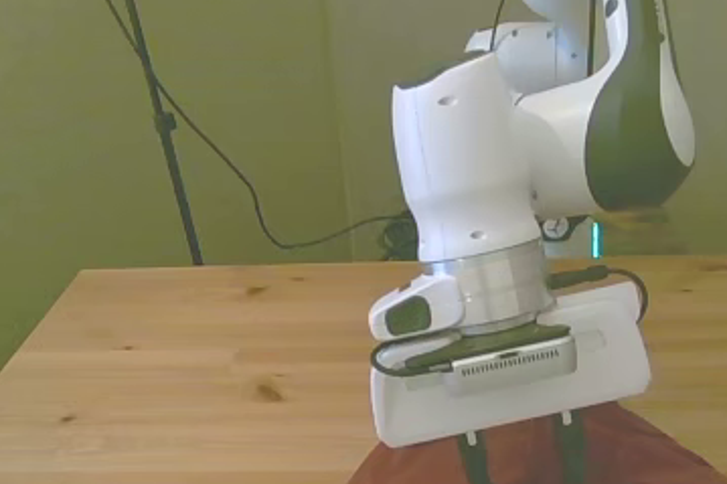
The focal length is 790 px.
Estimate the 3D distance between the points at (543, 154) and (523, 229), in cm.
6.5
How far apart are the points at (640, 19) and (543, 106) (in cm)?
8.8
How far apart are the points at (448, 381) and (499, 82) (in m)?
0.21
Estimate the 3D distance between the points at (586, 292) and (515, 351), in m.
0.07
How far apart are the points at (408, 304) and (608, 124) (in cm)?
17.9
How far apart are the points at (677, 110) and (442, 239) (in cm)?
18.0
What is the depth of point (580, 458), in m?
0.58
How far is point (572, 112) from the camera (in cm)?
54.2
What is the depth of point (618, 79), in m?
0.53
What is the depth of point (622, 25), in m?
0.56
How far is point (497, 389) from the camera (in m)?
0.56
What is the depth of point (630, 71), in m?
0.53
